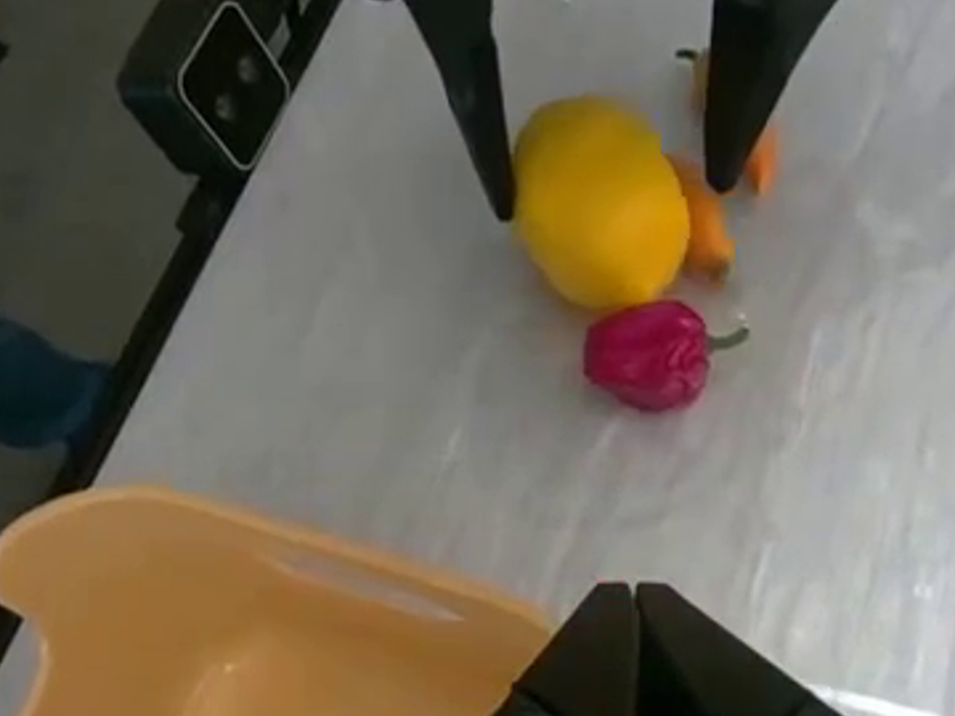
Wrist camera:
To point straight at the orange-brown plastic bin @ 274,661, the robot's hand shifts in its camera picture down.
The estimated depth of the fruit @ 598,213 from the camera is 236 mm.
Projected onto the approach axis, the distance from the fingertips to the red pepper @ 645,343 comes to 140 mm.
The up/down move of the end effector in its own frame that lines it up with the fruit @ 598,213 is 38 mm up.
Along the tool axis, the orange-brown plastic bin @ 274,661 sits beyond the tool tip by 112 mm.
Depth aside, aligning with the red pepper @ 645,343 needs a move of 14 mm right and 3 mm up.
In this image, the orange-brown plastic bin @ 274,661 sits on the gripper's left.
